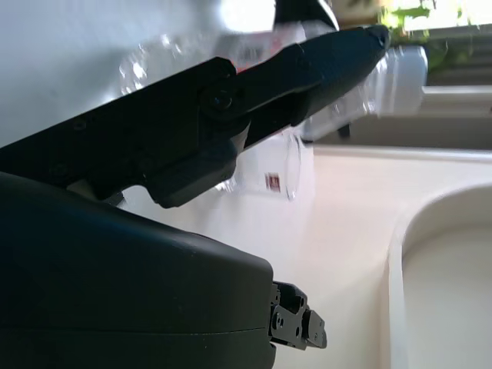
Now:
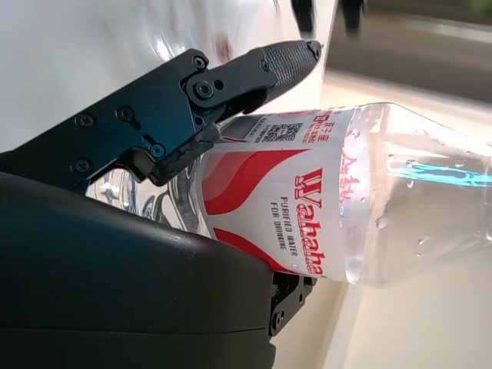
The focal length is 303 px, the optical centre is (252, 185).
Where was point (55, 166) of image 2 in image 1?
on the gripper
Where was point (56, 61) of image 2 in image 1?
[164, 216]
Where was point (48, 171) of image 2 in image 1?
on the gripper
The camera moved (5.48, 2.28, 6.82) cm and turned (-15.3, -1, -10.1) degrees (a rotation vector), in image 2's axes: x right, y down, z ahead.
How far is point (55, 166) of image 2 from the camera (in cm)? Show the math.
In image 1: it moves with the camera, so can't triangulate
Depth ≈ 6.6 cm
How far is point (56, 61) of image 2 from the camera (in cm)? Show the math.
In image 1: (164, 216)
Lens distortion: small
With the camera's turn undone = (164, 216) rotated by (15.3, 1, 10.1) degrees = (172, 119)
Shift in x = 172 − 56 = 116 px
Pixels from centre = 172 − 252 = -80 px
Depth = (focal length × move right − pixels from centre × move ahead) ÷ shift = (303 × 5.48 − (-80) × 6.82) ÷ 116 = (1660.44 − (-545.6)) ÷ 116 = 2206.04 ÷ 116 = 19.0 cm
